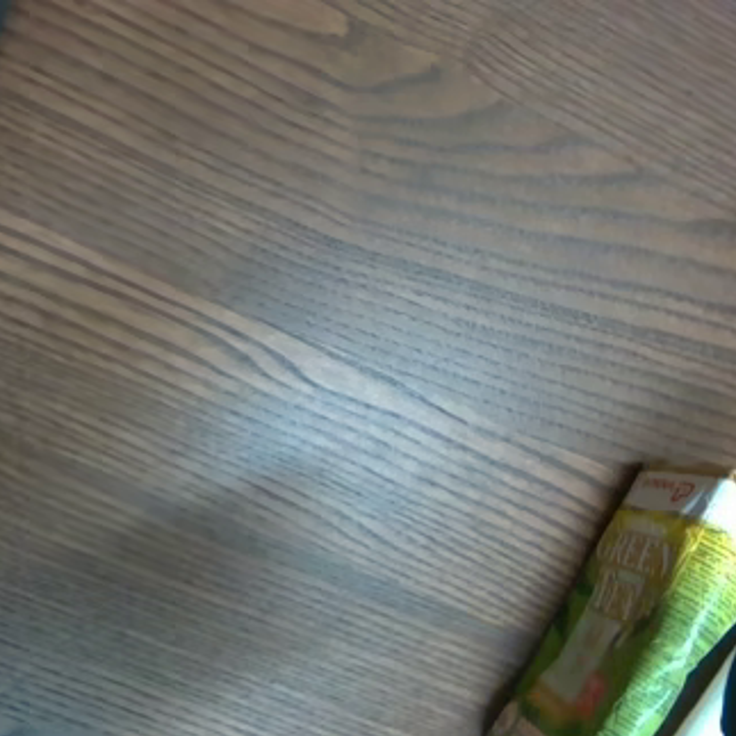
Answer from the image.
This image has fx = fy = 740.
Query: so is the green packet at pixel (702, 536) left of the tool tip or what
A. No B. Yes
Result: A.
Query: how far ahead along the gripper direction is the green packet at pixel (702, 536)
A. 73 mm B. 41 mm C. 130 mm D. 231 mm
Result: C.
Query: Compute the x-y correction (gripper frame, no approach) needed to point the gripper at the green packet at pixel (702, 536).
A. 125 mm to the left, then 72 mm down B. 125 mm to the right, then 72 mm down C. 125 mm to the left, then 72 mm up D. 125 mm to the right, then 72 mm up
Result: B.
